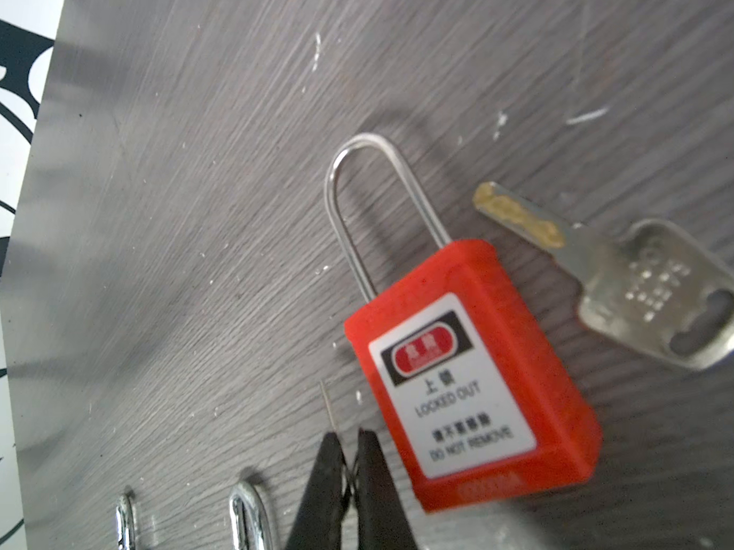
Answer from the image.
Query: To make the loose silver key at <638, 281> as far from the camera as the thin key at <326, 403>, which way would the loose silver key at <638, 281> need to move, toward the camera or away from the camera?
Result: away from the camera
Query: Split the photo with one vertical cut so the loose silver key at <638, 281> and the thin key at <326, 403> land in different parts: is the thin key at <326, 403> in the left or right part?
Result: left
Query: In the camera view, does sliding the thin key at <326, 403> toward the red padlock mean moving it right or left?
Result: right
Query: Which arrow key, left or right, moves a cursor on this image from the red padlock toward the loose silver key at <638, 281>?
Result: right
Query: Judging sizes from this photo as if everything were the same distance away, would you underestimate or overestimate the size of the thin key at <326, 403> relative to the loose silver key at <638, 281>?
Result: underestimate
